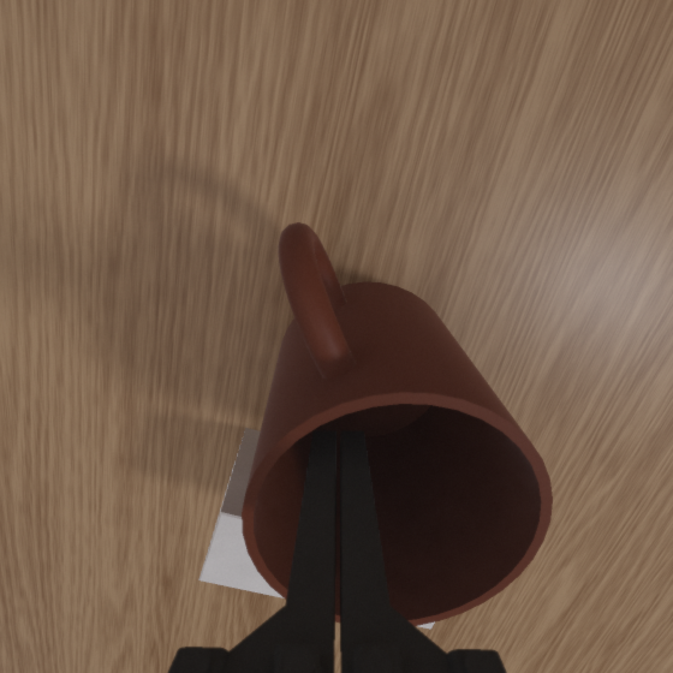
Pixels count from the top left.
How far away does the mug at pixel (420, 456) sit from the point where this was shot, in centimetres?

The depth is 18.4 centimetres.

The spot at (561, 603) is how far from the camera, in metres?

Roughly 0.267 metres.

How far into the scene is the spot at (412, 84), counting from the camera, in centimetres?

The depth is 15.5 centimetres.

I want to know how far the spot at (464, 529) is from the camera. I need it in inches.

5.6 inches from the camera.

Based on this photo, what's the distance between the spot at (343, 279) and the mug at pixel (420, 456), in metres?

Approximately 0.084 metres.

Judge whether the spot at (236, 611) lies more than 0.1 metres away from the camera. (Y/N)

Y

